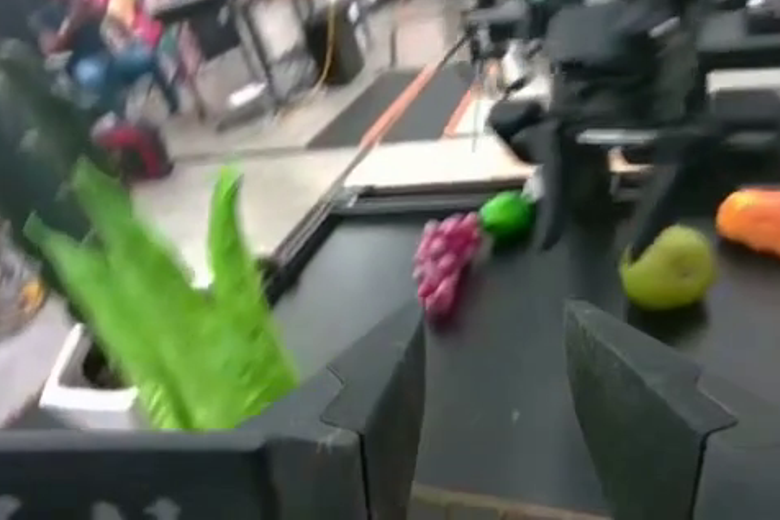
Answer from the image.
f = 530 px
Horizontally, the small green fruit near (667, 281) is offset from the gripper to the right.
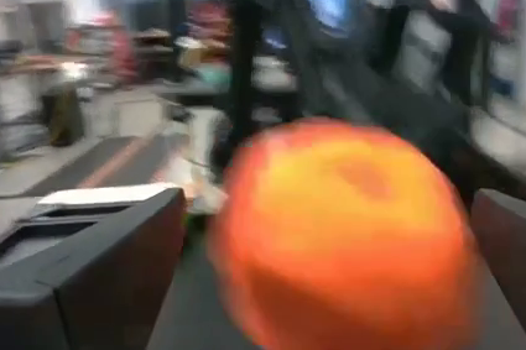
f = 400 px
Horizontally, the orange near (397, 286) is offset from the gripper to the right.
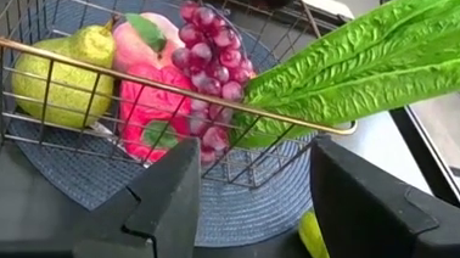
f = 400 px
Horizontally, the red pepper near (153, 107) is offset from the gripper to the left.
